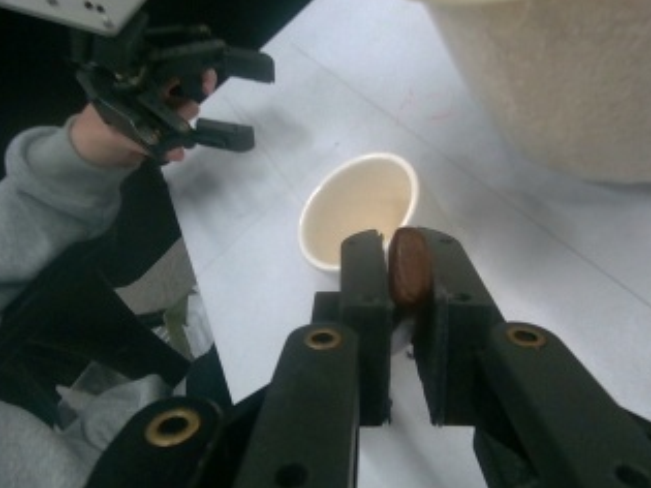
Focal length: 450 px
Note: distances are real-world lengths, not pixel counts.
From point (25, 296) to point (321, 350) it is 50 centimetres.
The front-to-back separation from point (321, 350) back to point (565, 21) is 6 centimetres.
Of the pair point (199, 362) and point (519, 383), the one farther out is point (199, 362).
